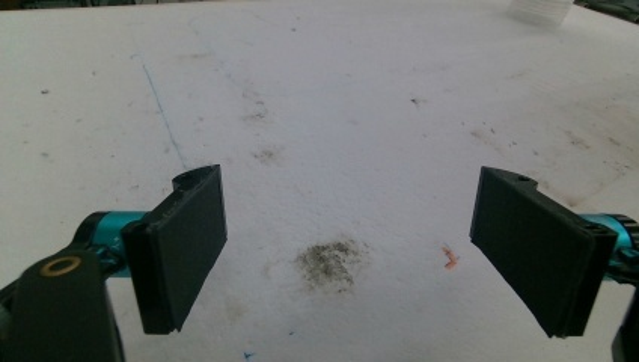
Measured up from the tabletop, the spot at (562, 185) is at 0.000 meters.
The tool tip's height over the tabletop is 0.039 meters.
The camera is 0.123 meters above the tabletop.
